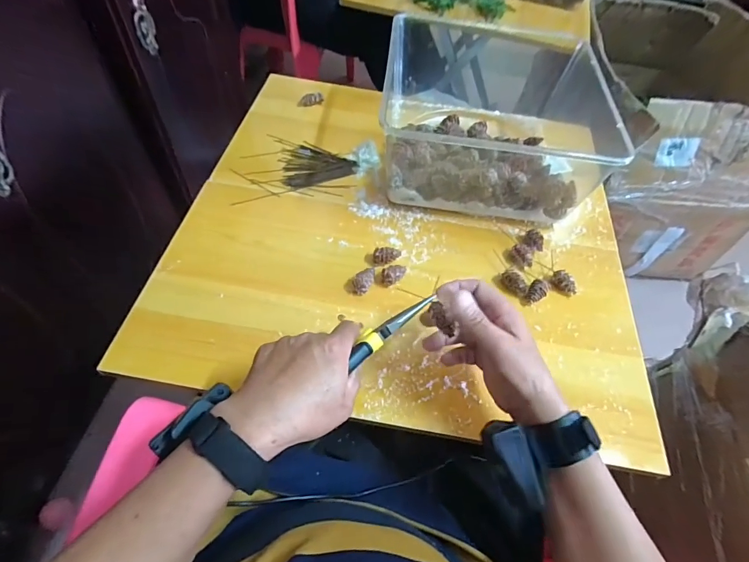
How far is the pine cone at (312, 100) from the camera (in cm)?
71.5
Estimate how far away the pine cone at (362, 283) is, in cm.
50.7
